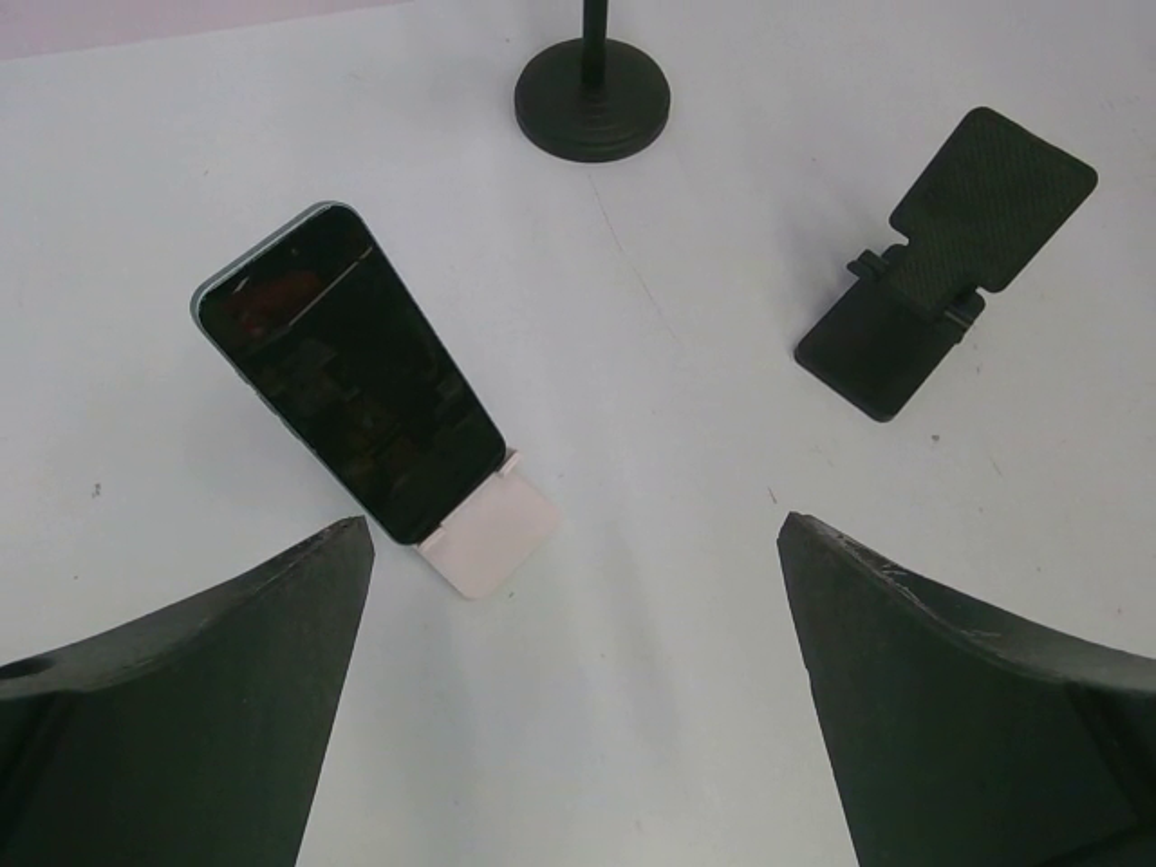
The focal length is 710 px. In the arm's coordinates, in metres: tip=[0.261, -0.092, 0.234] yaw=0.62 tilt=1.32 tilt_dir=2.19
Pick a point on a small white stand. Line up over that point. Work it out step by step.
Small white stand: pixel (499, 524)
Where the gripper would land: (583, 668)
Offset right in the image ≈ -0.045 m
Offset up in the image ≈ 0.074 m
Image right, in the arm's axes = (cos(yaw), sin(yaw)) = (cos(0.62), sin(0.62)) = (0.814, 0.581)
Image up, in the arm's axes = (-sin(yaw), cos(yaw)) = (-0.581, 0.814)
Move = offset right * image right + offset up * image up = -0.045 * (0.814, 0.581) + 0.074 * (-0.581, 0.814) = (-0.080, 0.034) m
New position = tip + move = (0.261, -0.092) + (-0.080, 0.034) = (0.181, -0.058) m
Distance to move = sqrt((-0.080)^2 + 0.034^2) = 0.087 m
Lined up already (within 0.02 m)? 0.087 >= 0.02, so no
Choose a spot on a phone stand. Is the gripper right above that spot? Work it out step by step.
Phone stand: pixel (994, 197)
Where the gripper would land: (583, 668)
Offset right in the image ≈ 0.206 m
Offset up in the image ≈ 0.207 m
Image right, in the arm's axes = (cos(yaw), sin(yaw)) = (cos(0.62), sin(0.62)) = (0.814, 0.581)
Image up, in the arm's axes = (-sin(yaw), cos(yaw)) = (-0.581, 0.814)
Move = offset right * image right + offset up * image up = 0.206 * (0.814, 0.581) + 0.207 * (-0.581, 0.814) = (0.047, 0.288) m
New position = tip + move = (0.261, -0.092) + (0.047, 0.288) = (0.308, 0.196) m
Distance to move = sqrt(0.047^2 + 0.288^2) = 0.292 m
Lined up (within 0.02 m)? 0.292 >= 0.02, so no
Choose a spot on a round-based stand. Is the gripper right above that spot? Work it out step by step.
Round-based stand: pixel (584, 125)
Where the gripper would land: (583, 668)
Offset right in the image ≈ 0.003 m
Offset up in the image ≈ 0.358 m
Image right, in the arm's axes = (cos(yaw), sin(yaw)) = (cos(0.62), sin(0.62)) = (0.814, 0.581)
Image up, in the arm's axes = (-sin(yaw), cos(yaw)) = (-0.581, 0.814)
Move = offset right * image right + offset up * image up = 0.003 * (0.814, 0.581) + 0.358 * (-0.581, 0.814) = (-0.206, 0.293) m
New position = tip + move = (0.261, -0.092) + (-0.206, 0.293) = (0.055, 0.201) m
Distance to move = sqrt((-0.206)^2 + 0.293^2) = 0.358 m
Lined up (within 0.02 m)? 0.358 >= 0.02, so no
